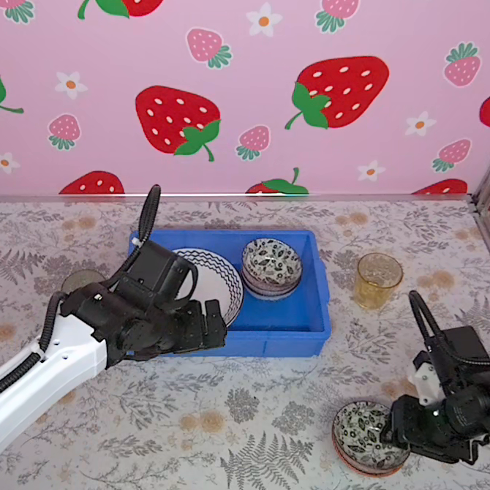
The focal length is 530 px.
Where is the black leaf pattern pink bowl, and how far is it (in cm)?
(272, 268), 105.3 cm
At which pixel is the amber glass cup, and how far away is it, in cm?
(379, 268), 100.1 cm
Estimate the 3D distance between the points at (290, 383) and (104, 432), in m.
0.34
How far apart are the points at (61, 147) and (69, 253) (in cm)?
23.7
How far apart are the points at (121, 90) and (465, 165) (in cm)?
78.3
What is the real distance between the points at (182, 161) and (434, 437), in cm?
75.3
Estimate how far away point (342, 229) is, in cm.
119.2
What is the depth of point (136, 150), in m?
1.17
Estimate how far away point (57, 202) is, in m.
1.25
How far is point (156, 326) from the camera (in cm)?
65.1
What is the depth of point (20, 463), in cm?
86.5
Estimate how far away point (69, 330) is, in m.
0.54
